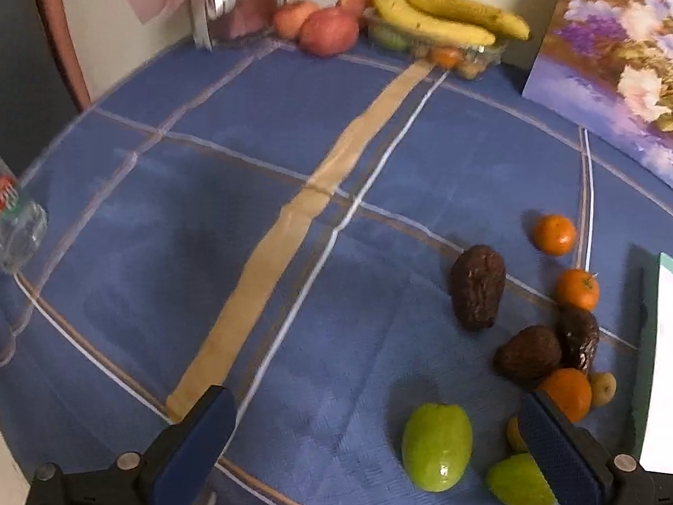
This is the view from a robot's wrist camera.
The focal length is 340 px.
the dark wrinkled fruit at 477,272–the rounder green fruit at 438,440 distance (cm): 10.5
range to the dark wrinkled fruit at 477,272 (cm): 20.7
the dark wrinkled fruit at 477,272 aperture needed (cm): 3.5
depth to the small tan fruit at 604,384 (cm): 18.8
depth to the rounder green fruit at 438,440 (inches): 6.2
